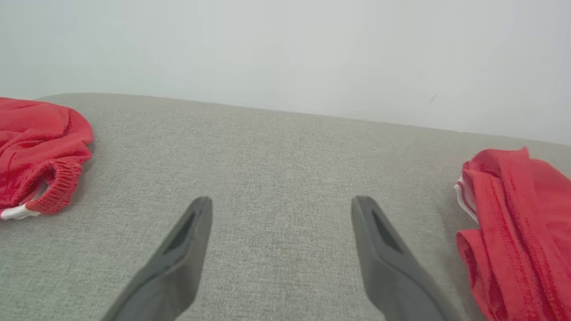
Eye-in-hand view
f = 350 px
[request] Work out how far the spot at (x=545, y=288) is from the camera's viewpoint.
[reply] 17.8cm
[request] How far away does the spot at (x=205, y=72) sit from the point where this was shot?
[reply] 60.5cm
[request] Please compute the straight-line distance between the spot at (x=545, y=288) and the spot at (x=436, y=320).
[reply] 16.1cm
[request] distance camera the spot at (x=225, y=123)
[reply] 39.5cm
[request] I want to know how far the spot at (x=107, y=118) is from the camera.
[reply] 38.1cm
